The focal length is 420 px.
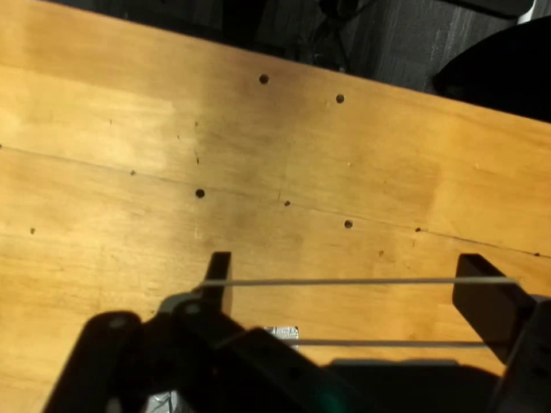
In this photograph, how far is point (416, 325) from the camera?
1.550ft

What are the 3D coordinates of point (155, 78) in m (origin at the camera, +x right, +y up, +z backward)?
(-0.117, 0.124, -0.406)

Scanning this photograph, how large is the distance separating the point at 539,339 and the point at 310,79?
1.194 feet

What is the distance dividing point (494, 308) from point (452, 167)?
0.35 metres

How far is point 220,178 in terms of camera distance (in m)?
0.42

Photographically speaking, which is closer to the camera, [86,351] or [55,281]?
[86,351]

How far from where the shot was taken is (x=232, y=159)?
0.42 metres

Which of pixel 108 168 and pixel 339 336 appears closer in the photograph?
pixel 108 168

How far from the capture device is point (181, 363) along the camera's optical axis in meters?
0.11

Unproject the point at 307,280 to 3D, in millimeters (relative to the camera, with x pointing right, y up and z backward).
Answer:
(34, -79, -449)

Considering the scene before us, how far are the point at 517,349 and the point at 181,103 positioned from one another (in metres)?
0.37

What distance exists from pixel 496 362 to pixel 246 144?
1.263 ft

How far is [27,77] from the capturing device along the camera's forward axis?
1.286 ft

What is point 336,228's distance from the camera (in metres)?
0.45

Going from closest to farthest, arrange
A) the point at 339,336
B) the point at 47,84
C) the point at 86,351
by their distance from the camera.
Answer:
the point at 86,351
the point at 47,84
the point at 339,336

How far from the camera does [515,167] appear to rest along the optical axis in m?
0.46

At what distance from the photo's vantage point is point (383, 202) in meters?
0.45

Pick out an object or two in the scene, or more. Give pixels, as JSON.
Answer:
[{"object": "thin pale rubber band", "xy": [344, 281]}]
